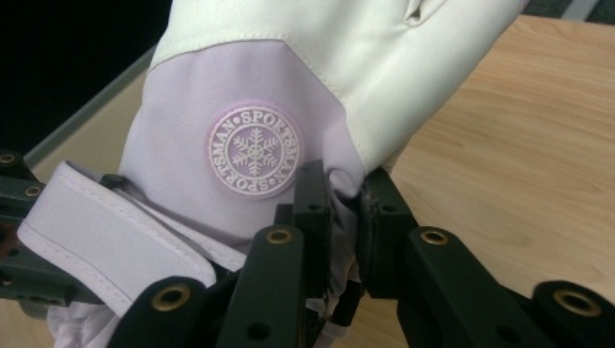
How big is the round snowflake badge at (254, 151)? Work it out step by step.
True size ≈ 2.7 cm
Edges: (209, 151), (300, 151)
Apparent size = 300 - 209 = 91 px
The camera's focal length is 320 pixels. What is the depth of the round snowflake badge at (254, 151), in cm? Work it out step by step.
Depth = focal length · true size / apparent size = 320 · 2.7 / 91 = 9.5 cm
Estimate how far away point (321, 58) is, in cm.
8.8
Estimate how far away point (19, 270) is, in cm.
9.2
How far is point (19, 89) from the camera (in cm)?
78.8
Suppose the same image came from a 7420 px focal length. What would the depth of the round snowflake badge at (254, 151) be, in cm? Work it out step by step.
Depth = focal length · true size / apparent size = 7420 · 2.7 / 91 = 220.2 cm
